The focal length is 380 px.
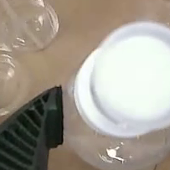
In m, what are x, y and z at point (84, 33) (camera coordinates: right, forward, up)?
(-0.001, 0.263, 0.036)

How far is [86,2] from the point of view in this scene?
0.272 m

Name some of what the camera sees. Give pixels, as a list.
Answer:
- spray-topped bottle (138, 70)

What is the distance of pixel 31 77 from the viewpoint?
25.2 centimetres

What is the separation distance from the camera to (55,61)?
10.12 inches

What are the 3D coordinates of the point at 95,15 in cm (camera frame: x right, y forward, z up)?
(0.8, 26.7, 5.0)

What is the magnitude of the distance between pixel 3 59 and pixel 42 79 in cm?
2.8

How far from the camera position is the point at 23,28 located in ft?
0.828

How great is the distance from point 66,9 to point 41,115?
0.164 meters

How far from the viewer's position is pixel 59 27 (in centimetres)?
26.5

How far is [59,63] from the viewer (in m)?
0.257

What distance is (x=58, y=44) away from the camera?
10.27 inches

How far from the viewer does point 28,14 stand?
0.253m
